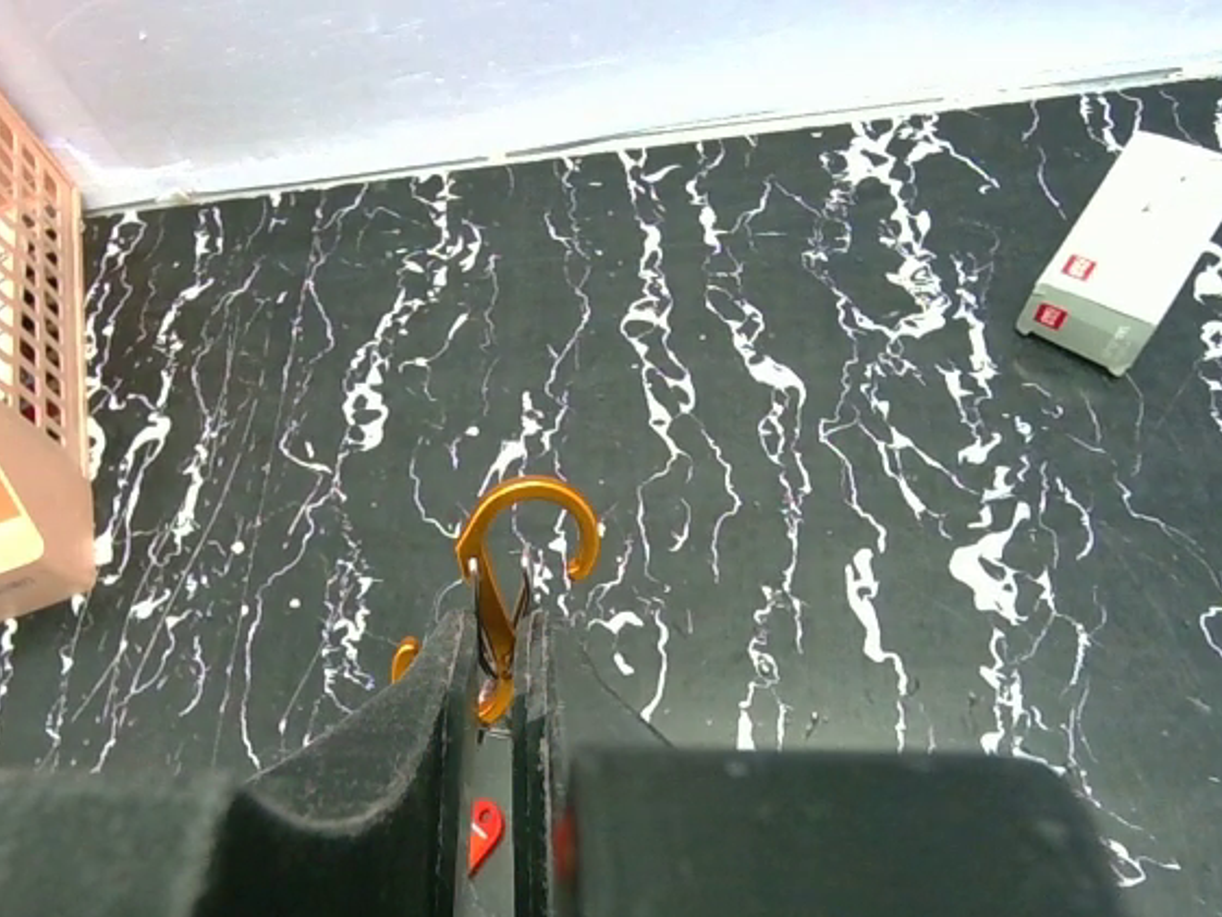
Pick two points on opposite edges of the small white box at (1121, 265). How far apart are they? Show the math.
Actual size ≈ 11.8 cm
Endpoints: (1068, 350), (1195, 147)
Size in the image = √((1195 - 1068)² + (350 - 147)²) = 239 px
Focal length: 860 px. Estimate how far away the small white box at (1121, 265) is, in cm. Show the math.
Distance = focal length × actual size / size in the image = 860 × 11.8 / 239 = 42.5 cm
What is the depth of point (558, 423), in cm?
44.5
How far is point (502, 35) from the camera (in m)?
0.494
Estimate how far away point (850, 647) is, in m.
0.371
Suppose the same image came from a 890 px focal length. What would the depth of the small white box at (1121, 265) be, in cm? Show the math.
Distance = focal length × actual size / size in the image = 890 × 11.8 / 239 = 43.9 cm
